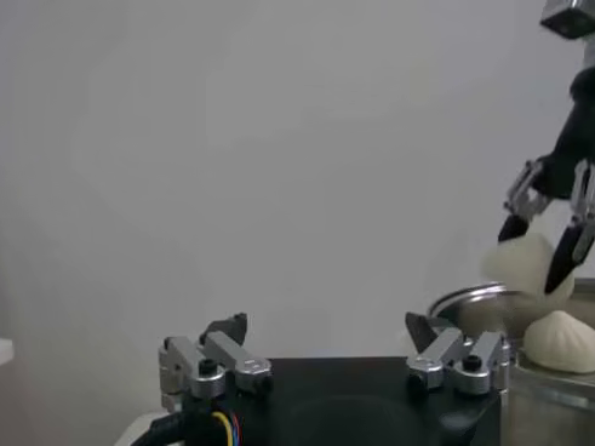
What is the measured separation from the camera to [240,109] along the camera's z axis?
2.151 ft

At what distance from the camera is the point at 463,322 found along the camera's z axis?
44.8 centimetres

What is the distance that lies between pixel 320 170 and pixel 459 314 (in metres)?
0.318

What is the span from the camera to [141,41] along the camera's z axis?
0.657 meters

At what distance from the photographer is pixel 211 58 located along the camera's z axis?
2.139 ft

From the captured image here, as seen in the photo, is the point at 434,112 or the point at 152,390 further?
the point at 152,390

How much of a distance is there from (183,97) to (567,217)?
660mm

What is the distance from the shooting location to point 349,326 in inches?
26.62

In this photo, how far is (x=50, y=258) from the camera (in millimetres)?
696

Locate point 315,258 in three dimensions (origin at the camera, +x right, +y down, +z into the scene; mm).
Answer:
(31, 60, 668)

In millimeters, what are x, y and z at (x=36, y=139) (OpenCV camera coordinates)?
(-443, -141, 682)

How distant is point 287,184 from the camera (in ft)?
2.167

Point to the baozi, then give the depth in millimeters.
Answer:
(524, 262), 348 millimeters

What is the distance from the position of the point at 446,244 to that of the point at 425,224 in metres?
0.048

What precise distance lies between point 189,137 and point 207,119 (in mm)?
43

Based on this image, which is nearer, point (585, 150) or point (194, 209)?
point (585, 150)

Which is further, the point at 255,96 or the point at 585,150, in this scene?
the point at 255,96

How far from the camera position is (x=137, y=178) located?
2.216ft
